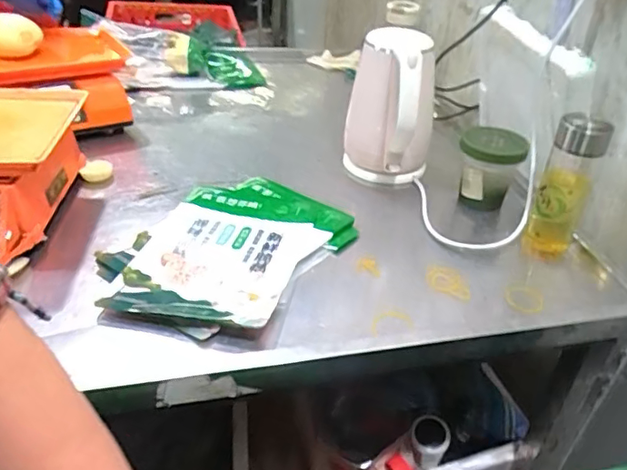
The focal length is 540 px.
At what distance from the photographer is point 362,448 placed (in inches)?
31.98

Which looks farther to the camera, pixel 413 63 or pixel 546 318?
pixel 413 63

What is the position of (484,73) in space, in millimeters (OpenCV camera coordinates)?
(306, -288, 954)

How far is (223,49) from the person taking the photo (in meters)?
1.341

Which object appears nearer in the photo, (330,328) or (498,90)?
(330,328)

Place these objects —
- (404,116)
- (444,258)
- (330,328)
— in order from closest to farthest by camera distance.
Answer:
(330,328) < (444,258) < (404,116)

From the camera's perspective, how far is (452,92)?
42.74 inches

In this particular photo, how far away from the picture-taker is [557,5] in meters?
0.841

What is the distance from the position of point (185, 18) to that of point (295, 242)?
1188 millimetres

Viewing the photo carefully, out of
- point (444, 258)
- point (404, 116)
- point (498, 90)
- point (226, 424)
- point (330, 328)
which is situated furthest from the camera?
point (226, 424)

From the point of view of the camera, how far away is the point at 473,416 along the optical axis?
0.881m

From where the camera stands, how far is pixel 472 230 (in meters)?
0.811

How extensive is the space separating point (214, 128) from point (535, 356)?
2.282ft

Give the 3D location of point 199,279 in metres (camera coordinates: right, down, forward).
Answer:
(-0.137, 0.055, 0.658)

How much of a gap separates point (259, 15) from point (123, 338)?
2219 millimetres

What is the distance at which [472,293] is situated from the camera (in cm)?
67.9

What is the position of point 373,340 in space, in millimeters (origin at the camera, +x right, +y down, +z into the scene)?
(65, 114, 566)

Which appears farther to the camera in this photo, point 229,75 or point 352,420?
point 229,75

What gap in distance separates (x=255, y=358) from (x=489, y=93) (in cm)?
65.4

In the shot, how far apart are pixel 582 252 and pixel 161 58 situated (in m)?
0.910

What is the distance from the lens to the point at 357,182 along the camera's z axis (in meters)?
0.921

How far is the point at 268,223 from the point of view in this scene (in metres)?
0.759

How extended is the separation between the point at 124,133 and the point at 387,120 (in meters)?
0.457
